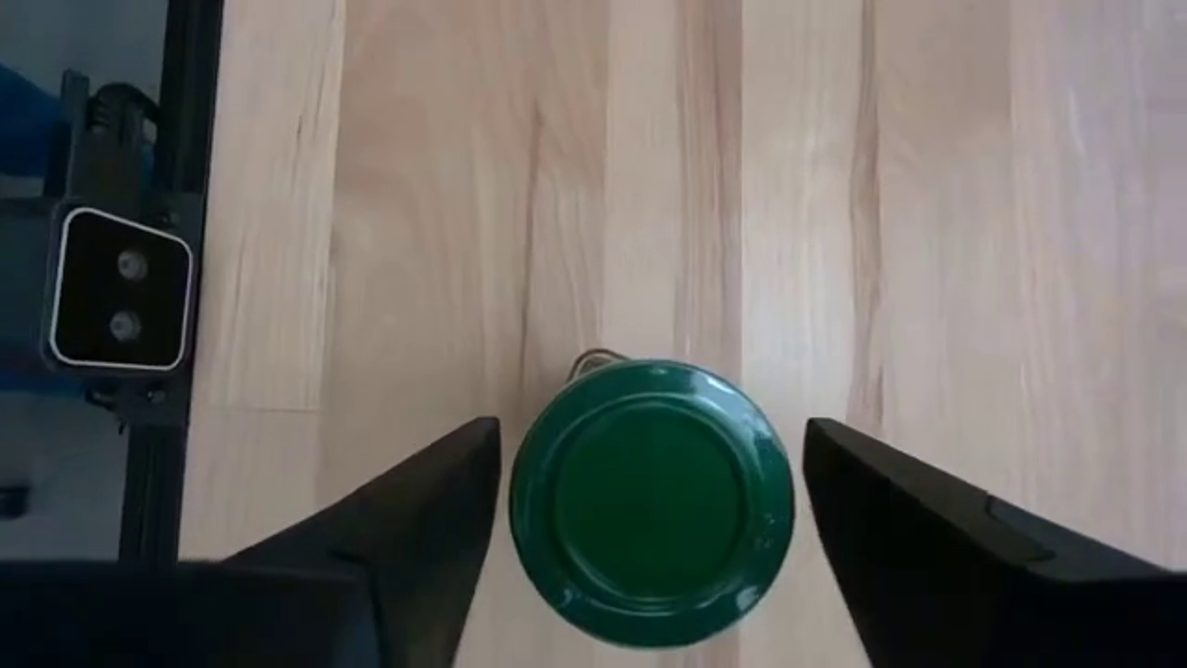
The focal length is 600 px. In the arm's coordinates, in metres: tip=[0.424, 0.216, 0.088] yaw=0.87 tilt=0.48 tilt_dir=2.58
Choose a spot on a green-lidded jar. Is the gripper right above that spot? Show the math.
Green-lidded jar: at (653, 501)
Spot straight below the gripper: (655, 436)
Gap right in the picture ≈ -0.001 m
Gap up in the picture ≈ -0.008 m
Picture right, in the arm's axes = (cos(yaw), sin(yaw)) = (cos(0.87), sin(0.87)) = (0.645, 0.764)
Picture up, in the arm's axes = (-sin(yaw), cos(yaw)) = (-0.764, 0.645)
Move = gap right × picture right + gap up × picture up = -0.001 × (0.645, 0.764) + (-0.008) × (-0.764, 0.645) = (0.005, -0.006) m
New position = tip + move = (0.424, 0.216) + (0.005, -0.006) = (0.429, 0.210) m
Distance to move = √(0.005² + (-0.006)²) = 0.008 m
Lined up (within 0.02 m)? 0.008 < 0.02, so yes
